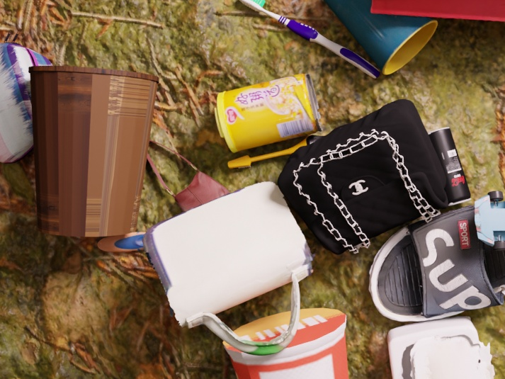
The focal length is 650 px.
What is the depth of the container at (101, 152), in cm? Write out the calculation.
Edge pixels: (94, 68), (94, 237)
True span ≈ 18.1 cm
Span in pixels = 237 - 68 = 169 px
Distance = focal length * true span / span in pixels = 650 * 18.1 / 169 = 69.6 cm
